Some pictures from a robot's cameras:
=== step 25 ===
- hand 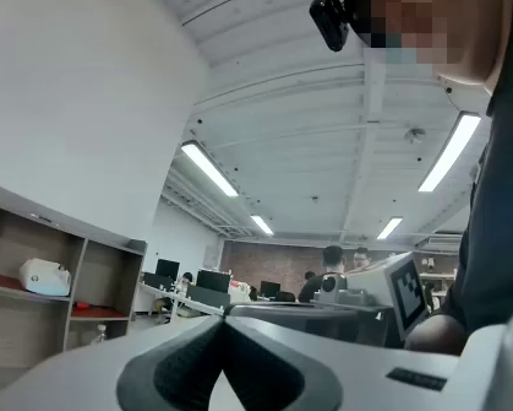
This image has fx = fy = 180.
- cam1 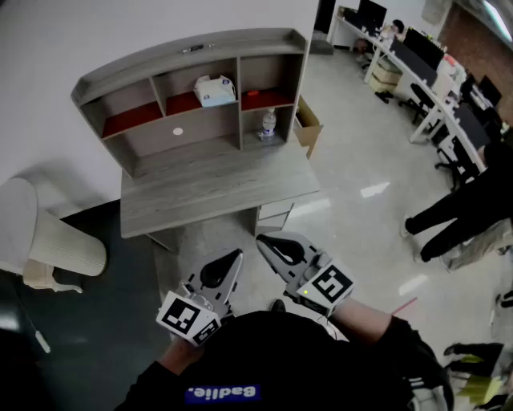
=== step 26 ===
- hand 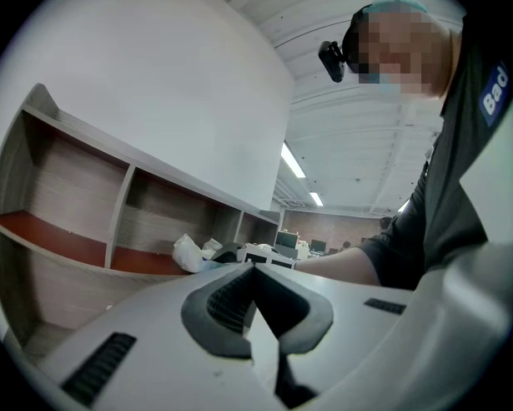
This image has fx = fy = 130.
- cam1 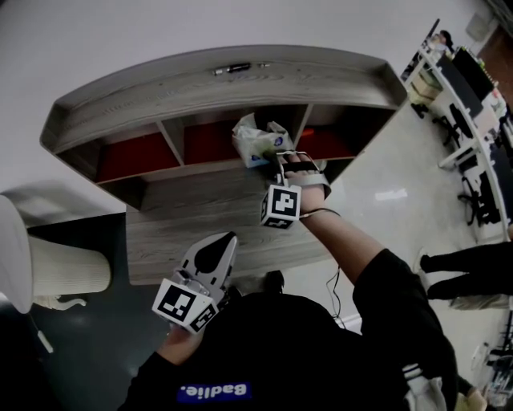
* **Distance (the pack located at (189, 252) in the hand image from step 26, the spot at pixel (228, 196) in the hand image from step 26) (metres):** 0.3
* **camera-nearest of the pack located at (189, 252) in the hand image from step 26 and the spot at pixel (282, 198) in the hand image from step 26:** pack located at (189, 252) in the hand image from step 26
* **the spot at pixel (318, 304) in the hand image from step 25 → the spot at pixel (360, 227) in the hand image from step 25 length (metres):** 5.4
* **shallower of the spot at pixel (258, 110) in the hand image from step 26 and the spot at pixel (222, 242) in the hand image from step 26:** spot at pixel (222, 242) in the hand image from step 26
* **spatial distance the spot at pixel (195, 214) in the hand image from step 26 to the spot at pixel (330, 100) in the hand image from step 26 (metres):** 2.1
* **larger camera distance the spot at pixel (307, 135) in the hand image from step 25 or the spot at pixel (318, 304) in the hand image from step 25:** spot at pixel (307, 135) in the hand image from step 25
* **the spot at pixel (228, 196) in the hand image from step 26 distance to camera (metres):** 0.5
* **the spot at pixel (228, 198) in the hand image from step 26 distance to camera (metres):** 0.5
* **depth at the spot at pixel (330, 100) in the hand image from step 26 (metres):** 1.3
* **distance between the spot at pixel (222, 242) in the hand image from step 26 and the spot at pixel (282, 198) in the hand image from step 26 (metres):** 4.8
